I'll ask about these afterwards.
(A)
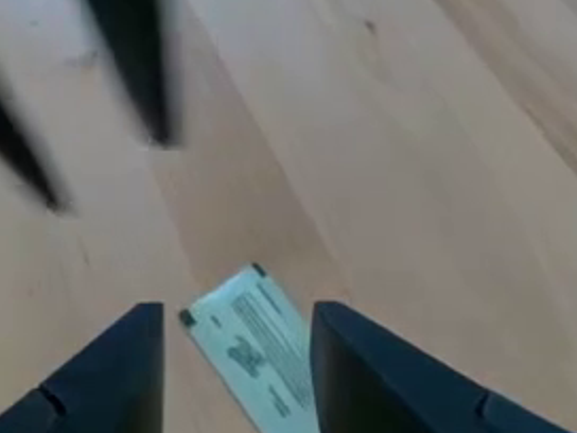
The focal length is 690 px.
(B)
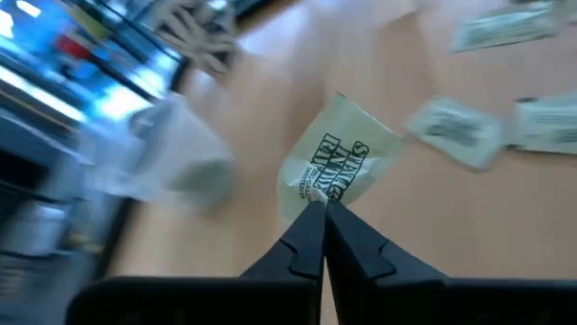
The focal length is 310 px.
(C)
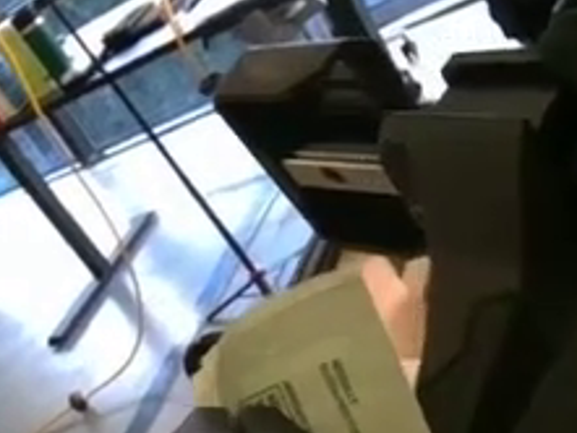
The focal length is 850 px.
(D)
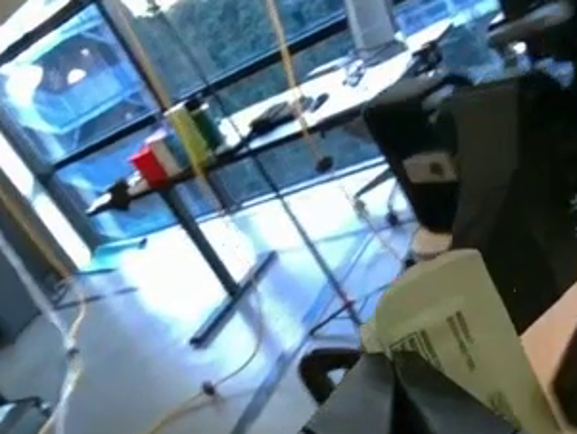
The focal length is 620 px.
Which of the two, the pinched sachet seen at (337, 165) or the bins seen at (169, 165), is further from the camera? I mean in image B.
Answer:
bins
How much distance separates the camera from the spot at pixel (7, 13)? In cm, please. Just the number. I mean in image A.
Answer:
31.3
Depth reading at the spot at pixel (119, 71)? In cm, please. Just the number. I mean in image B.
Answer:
260.9
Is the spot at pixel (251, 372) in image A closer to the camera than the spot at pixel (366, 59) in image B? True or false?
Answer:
True.
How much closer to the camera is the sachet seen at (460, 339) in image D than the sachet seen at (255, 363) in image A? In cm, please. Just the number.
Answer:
13.0
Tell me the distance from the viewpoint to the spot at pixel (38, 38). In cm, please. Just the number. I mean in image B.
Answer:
332.1
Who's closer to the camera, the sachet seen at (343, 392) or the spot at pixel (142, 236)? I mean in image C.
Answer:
sachet seen at (343, 392)
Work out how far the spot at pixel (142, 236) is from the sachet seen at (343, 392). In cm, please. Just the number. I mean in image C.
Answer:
333.2
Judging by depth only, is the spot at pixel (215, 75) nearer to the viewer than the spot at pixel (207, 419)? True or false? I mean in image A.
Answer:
False.
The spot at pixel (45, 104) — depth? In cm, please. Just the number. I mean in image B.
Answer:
373.7
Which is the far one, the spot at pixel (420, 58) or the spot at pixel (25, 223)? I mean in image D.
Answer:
spot at pixel (25, 223)
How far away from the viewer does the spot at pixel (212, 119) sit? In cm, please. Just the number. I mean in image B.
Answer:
40.9
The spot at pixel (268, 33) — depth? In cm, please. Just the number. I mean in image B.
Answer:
43.9
